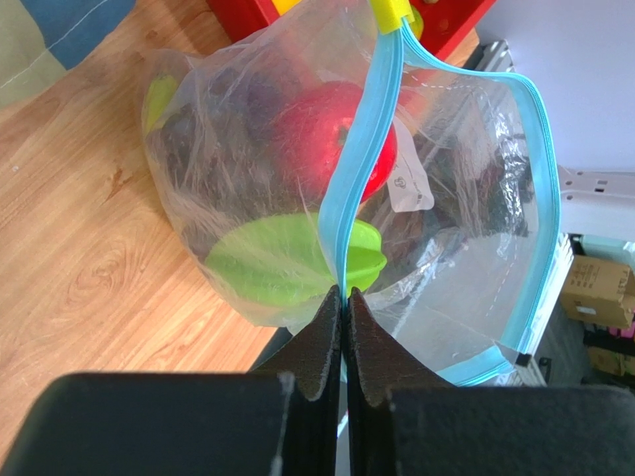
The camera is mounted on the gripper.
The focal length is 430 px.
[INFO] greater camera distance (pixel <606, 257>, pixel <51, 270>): pixel <606, 257>
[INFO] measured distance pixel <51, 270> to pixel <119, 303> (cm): 5.2
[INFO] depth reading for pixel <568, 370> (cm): 346.0
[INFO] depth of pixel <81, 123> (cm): 30.3
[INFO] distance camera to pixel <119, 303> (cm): 33.3
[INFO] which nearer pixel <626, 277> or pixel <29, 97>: pixel <29, 97>
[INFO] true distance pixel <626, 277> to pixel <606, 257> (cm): 21.4
